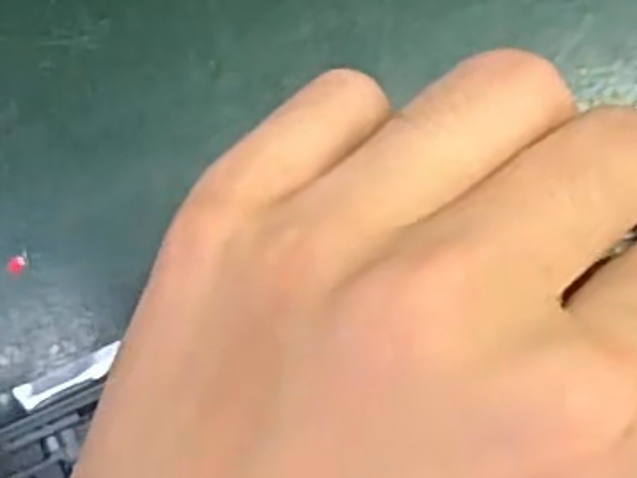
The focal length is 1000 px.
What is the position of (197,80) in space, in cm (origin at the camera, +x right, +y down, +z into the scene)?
(-2.9, -3.8, 23.9)

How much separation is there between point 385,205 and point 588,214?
0.03m

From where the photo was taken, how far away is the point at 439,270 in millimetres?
135

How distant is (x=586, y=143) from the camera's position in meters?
0.16

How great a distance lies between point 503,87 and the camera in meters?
0.16

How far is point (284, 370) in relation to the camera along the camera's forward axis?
143mm

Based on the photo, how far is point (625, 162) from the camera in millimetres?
156

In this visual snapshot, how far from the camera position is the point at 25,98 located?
0.23 m

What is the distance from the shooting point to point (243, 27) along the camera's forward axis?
0.785 ft

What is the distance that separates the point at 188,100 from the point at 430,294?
0.12 m

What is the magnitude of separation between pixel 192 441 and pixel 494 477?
0.04m

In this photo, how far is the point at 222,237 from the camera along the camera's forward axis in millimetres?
158

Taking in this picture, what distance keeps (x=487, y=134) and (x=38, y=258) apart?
0.396 ft

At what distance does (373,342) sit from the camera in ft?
0.44

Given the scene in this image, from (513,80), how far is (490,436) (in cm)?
6.1

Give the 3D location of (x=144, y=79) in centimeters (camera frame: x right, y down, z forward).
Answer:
(-4.2, -3.9, 23.8)

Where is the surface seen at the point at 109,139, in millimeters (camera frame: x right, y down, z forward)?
(-51, -24, 237)
